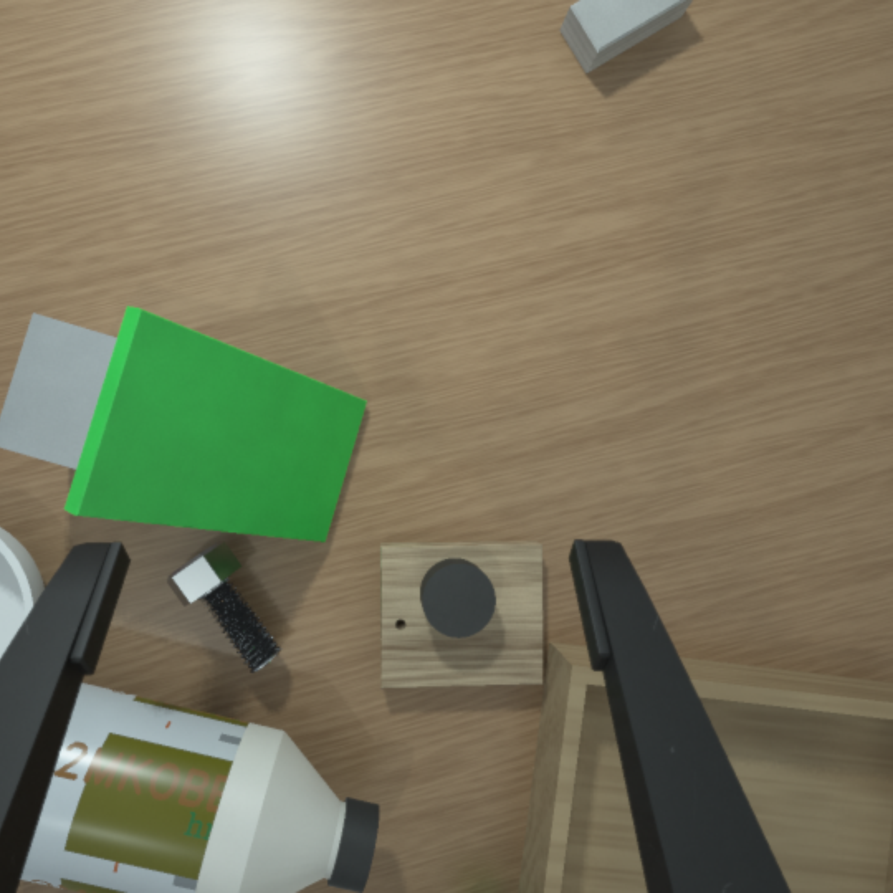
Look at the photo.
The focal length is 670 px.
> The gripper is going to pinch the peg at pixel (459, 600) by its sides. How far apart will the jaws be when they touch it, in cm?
3.0
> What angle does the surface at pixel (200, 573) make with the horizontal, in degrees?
1
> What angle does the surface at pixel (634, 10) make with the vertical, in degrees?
90
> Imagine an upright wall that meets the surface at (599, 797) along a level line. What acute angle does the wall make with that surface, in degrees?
90
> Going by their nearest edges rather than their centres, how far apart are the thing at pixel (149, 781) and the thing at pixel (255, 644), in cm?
1.8
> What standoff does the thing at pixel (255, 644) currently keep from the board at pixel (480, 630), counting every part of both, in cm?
4.1
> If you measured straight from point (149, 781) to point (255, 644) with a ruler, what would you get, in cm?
6.1
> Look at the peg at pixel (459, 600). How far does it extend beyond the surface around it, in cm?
1.5
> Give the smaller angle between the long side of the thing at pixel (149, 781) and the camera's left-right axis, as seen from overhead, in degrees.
15
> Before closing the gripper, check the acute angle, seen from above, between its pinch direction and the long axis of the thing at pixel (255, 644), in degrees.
55
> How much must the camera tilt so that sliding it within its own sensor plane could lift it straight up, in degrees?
84
